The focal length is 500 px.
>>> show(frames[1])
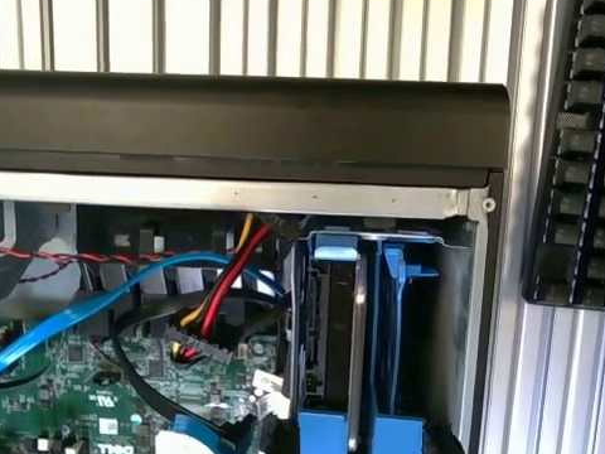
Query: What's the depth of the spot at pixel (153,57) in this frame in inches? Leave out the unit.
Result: 13.9
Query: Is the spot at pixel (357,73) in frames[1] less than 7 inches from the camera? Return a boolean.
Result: false
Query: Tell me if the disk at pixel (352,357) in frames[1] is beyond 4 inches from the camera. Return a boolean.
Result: true
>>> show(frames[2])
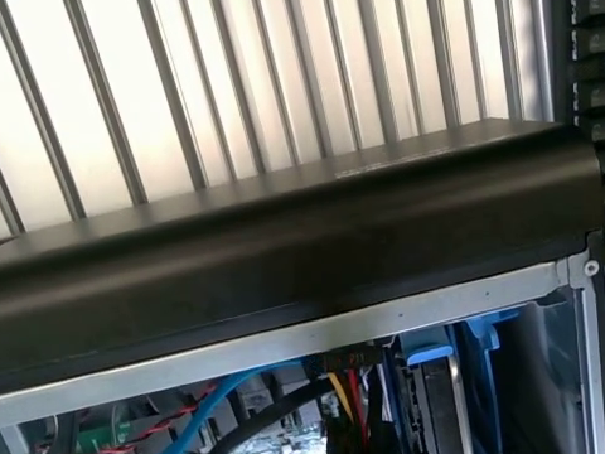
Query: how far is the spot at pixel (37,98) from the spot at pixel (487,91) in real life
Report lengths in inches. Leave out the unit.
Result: 10.7
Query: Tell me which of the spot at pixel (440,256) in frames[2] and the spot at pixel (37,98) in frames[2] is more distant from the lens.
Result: spot at pixel (37,98) in frames[2]
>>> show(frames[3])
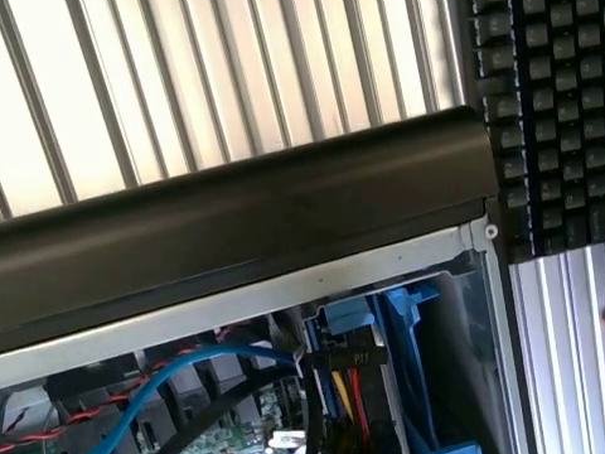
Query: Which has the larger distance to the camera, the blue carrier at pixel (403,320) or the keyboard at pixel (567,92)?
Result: keyboard
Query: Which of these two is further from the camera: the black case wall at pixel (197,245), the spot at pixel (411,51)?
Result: spot at pixel (411,51)
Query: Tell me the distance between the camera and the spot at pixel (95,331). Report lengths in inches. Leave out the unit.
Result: 6.2
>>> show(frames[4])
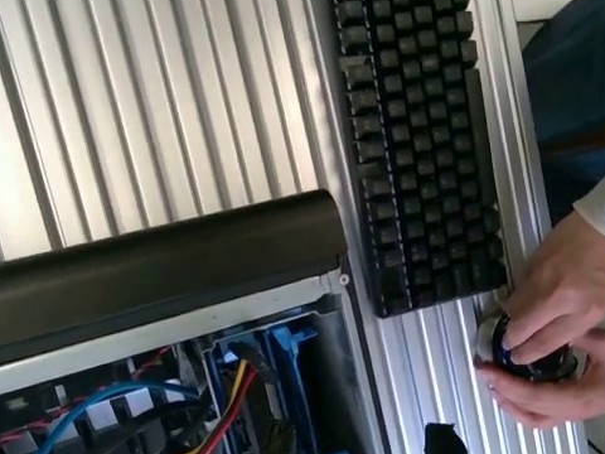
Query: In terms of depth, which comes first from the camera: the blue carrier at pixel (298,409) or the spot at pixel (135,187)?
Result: blue carrier at pixel (298,409)
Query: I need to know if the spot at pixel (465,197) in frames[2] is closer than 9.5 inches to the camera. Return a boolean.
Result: true
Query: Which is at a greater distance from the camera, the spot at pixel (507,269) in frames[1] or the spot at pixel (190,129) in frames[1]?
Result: spot at pixel (507,269) in frames[1]
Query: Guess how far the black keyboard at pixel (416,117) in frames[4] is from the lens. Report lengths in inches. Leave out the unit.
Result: 15.4
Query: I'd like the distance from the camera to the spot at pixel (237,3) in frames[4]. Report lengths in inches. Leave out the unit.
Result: 15.2
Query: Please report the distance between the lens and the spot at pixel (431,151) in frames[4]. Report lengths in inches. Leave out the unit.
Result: 15.9
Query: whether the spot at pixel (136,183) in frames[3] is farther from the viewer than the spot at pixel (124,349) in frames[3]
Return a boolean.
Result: true
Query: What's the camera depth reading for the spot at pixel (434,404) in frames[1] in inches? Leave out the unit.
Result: 8.8
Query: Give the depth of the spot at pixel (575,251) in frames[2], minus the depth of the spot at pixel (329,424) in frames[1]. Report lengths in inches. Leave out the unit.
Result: -2.0
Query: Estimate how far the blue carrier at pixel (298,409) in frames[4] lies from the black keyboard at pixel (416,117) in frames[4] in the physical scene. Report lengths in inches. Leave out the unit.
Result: 9.5
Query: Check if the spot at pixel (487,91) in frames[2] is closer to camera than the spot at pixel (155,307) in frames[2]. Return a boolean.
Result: false
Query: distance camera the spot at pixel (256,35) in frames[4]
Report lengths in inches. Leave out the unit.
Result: 15.4
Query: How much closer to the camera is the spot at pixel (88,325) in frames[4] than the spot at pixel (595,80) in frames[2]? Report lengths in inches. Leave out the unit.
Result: 3.1
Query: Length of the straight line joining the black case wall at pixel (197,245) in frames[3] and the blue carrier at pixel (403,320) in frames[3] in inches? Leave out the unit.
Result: 4.0
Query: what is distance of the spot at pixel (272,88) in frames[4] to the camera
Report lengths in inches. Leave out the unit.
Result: 15.6
